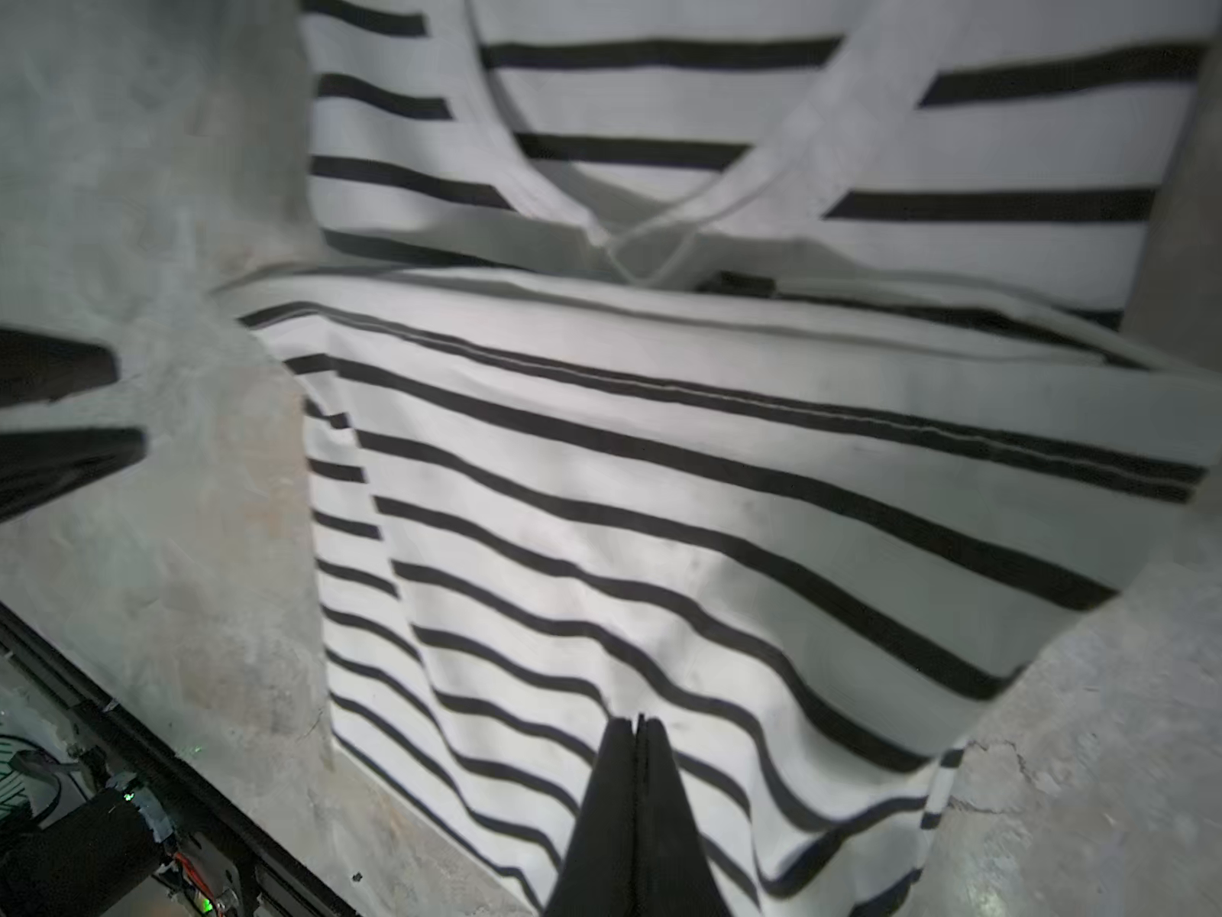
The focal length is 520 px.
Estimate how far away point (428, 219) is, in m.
0.14
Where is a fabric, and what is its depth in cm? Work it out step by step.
Location: (659, 144)
Edge pixels: (311, 161), (1168, 161)
Size in pixels = 1168 − 311 = 857 px
True size ≈ 19.1 cm
Distance = focal length × true size ÷ size in pixels = 520 × 19.1 ÷ 857 = 11.6 cm
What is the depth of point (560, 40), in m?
0.11
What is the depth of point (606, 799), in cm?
7.3
